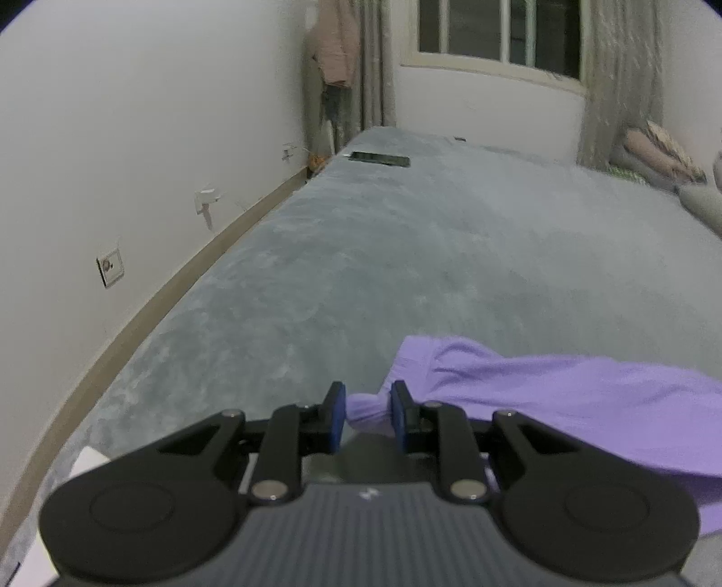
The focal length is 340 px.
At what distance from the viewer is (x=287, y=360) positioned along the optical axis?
25.4 cm

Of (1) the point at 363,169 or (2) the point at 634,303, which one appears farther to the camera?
(1) the point at 363,169

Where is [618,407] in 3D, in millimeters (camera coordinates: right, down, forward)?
(191, 74, 197)

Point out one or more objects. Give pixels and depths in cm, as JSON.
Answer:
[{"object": "grey bed cover", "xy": [406, 252], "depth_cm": 41.3}, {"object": "purple garment", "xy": [555, 398], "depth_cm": 21.2}, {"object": "dark phone", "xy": [381, 159], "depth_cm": 85.1}]

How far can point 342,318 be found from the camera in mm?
302

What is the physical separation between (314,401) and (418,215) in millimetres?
387

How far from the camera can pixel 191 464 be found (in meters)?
0.062

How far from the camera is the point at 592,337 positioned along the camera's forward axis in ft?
0.973

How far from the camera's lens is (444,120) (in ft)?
6.771

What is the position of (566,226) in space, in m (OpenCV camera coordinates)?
(0.373, -0.158, 0.543)

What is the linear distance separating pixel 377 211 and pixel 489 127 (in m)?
2.070

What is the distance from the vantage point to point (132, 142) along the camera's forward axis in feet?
2.397

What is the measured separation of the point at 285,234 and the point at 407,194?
287 mm

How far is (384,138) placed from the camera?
3.676 ft

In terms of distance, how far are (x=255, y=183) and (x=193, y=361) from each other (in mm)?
1540

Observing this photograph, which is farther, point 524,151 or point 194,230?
point 524,151

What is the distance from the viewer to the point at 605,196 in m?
0.778

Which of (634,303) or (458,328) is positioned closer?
(458,328)
